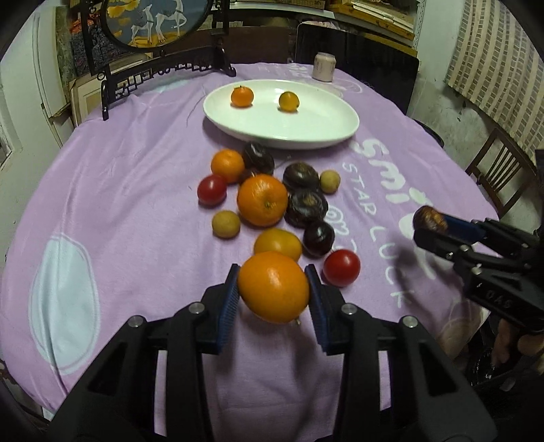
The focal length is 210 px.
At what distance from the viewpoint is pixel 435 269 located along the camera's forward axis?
6.75 inches

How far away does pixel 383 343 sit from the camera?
6.3 centimetres

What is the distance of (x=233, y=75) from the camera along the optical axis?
499 millimetres

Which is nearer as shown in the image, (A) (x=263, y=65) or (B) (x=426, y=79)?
(A) (x=263, y=65)

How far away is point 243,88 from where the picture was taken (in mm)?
315

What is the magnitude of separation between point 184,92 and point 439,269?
58.8cm

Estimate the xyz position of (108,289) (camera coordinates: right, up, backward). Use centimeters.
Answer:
(-14.6, -6.6, -13.6)

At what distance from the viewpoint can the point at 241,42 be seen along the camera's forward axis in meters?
0.897

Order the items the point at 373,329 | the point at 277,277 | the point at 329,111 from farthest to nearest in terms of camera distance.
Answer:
1. the point at 329,111
2. the point at 277,277
3. the point at 373,329

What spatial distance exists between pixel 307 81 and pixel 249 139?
404mm

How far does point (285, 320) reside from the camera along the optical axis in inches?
3.91

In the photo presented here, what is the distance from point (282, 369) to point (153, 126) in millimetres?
385

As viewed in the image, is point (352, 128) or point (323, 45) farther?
point (323, 45)

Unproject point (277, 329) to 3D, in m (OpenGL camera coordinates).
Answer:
(0.004, -0.084, -0.138)

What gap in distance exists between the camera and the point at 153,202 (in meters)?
0.200

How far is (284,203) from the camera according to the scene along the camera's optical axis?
7.25 inches

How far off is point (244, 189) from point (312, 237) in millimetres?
70
